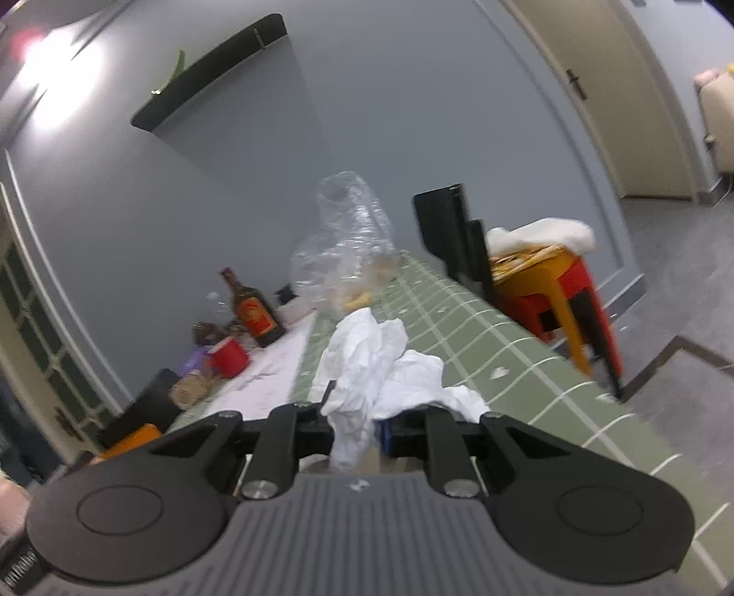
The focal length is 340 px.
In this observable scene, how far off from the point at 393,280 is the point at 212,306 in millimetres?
666

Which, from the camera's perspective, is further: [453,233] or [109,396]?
[109,396]

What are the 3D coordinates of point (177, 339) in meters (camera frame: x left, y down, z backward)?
(0.662, 0.120, -1.097)

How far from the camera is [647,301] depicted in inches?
41.71

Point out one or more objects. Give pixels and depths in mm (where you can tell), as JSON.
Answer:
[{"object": "black chair", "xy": [452, 233], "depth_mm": 570}, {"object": "dark shelf", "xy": [206, 76], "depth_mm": 827}, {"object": "floor", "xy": [678, 284]}, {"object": "green squared cloth", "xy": [482, 329], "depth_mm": 339}, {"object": "beige door", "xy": [610, 91], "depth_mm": 1430}]

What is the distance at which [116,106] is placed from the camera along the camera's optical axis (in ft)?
2.83

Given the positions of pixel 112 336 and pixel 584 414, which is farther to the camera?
pixel 112 336

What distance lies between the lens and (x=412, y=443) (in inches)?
3.15

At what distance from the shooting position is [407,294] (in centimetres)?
60.1

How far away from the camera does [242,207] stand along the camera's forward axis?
1003mm

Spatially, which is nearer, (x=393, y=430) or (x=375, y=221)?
(x=393, y=430)

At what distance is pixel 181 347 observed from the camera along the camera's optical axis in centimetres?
110.4

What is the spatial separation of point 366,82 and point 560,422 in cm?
108.6

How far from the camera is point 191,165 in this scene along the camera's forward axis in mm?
955

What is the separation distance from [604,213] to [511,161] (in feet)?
1.51

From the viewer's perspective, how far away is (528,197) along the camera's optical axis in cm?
103.7

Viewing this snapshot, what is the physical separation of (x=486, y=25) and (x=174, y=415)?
5.445 ft

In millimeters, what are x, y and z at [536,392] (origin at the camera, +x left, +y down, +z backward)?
(-125, 62, -218)
